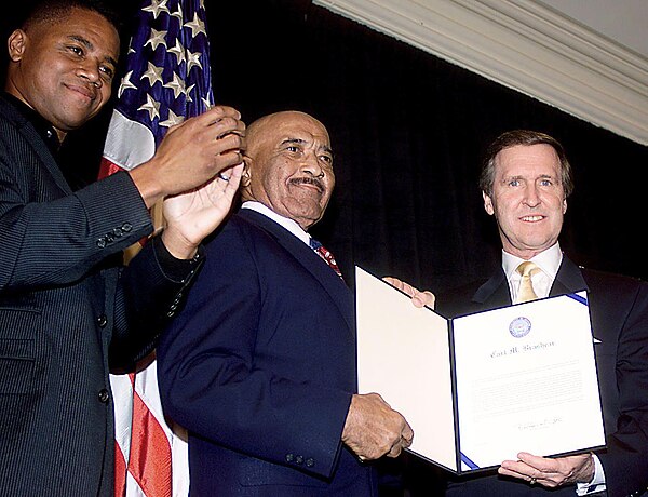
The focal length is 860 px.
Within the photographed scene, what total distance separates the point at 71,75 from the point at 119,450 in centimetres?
110

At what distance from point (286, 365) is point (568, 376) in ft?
2.25

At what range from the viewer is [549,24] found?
4.97 meters

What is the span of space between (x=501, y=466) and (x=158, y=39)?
2.09 metres

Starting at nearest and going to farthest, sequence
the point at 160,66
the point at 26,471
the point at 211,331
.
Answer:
the point at 26,471 → the point at 211,331 → the point at 160,66

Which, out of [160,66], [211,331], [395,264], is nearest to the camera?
[211,331]

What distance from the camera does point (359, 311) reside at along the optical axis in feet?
7.04

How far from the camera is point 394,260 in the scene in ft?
13.4

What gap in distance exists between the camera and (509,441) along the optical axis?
2098 millimetres

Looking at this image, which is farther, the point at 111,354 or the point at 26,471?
the point at 111,354

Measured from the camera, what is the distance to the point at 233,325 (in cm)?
201

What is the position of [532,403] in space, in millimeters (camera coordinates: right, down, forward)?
(512, 379, 2113)

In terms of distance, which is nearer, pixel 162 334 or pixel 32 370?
pixel 32 370

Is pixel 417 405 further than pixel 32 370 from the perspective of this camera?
Yes

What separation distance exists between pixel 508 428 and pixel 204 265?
0.85 metres

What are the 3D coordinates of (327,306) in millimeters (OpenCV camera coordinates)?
(10, 147, 2189)

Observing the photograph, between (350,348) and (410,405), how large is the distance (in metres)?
0.21

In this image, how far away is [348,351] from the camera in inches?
85.0

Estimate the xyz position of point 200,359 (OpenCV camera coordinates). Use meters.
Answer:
(-0.28, 0.25, 1.96)

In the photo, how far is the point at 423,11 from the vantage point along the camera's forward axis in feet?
15.2

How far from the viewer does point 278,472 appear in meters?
1.94

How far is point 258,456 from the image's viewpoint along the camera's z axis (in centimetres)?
191

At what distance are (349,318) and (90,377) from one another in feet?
2.39
